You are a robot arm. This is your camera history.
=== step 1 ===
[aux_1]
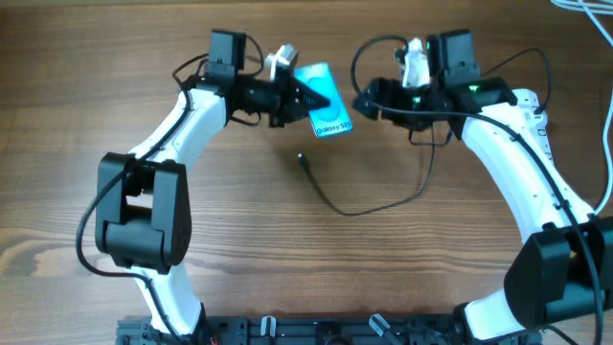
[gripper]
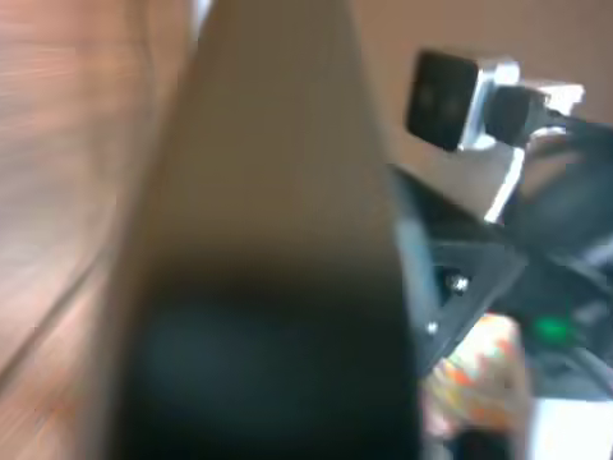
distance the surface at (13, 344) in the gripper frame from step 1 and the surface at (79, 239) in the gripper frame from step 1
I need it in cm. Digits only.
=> 8.9
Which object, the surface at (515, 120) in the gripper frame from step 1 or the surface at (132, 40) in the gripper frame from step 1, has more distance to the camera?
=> surface at (132, 40) in the gripper frame from step 1
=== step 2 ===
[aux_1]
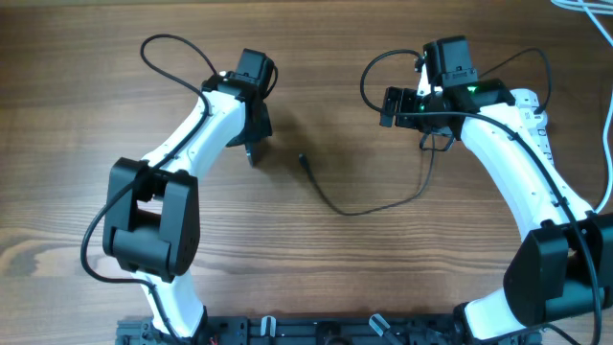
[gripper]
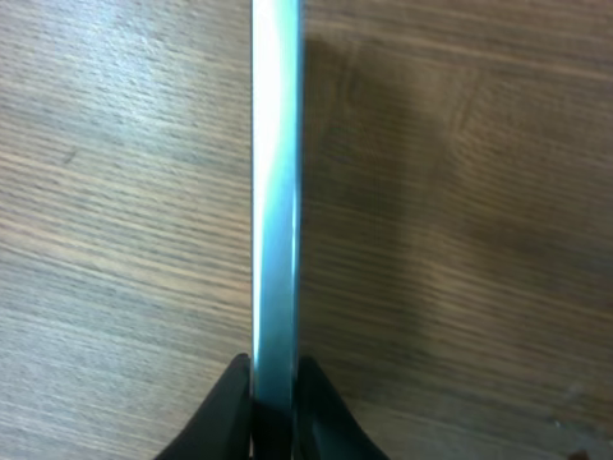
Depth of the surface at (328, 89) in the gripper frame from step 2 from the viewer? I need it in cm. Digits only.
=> 13.1
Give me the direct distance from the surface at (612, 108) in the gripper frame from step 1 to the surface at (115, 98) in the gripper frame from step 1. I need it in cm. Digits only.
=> 79.9
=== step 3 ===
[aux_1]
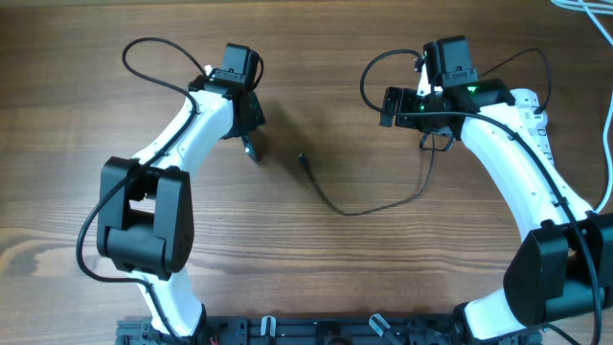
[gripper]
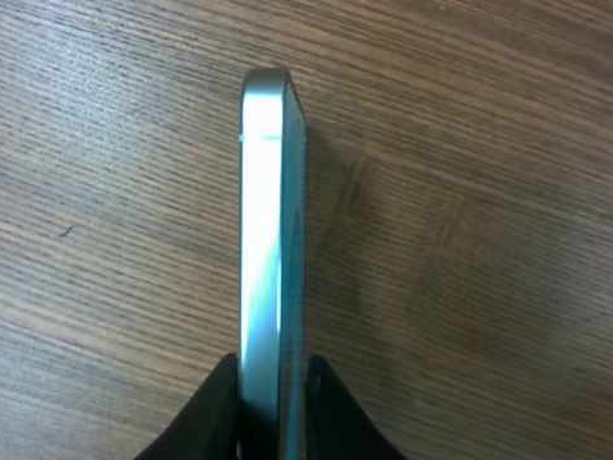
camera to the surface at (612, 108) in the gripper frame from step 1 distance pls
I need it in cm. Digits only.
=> 73.8
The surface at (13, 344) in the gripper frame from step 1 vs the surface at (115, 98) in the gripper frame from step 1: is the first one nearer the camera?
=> Yep.
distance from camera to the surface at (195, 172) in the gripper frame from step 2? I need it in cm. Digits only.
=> 13.7
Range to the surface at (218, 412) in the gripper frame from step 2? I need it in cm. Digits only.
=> 6.5
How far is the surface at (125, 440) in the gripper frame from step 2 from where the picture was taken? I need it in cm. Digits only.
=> 15.9
